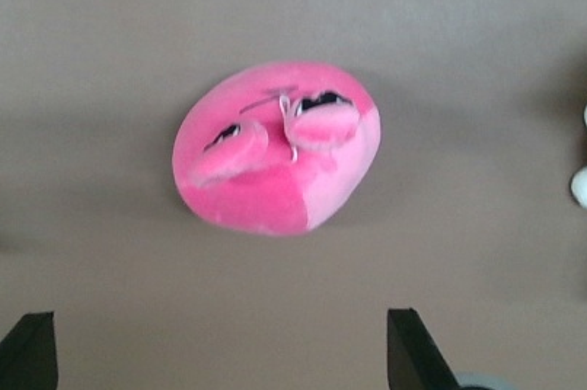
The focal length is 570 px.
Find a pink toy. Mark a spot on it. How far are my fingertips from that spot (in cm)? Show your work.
Where the fingertips would meet: pixel (222, 320), depth ≈ 16.4 cm
Pink toy: pixel (274, 150), depth ≈ 42.3 cm
Forward = object depth − fingertip depth = 42.3 − 16.4 = 25.9 cm
Right of the fingertips ≈ 2.2 cm
Down from the fingertips ≈ -3.4 cm
Total distance = √(forward² + right² + down²) = √(25.9² + 2.2² + (-3.4)²) = 26.2 cm
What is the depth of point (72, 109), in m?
0.589
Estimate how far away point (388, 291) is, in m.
0.588
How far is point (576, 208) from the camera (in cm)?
56.7
